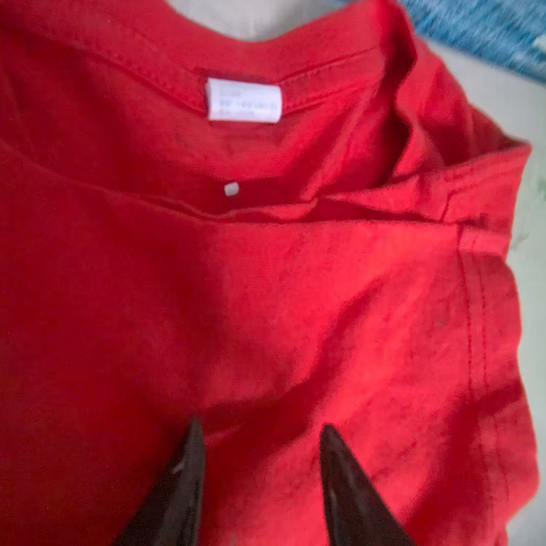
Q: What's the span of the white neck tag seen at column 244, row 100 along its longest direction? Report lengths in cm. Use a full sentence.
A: Lengthwise, the white neck tag seen at column 244, row 100 comes in at around 2.8 centimeters.
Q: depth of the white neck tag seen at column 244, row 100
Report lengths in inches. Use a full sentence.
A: From the lens, the white neck tag seen at column 244, row 100 is about 4.3 inches away.
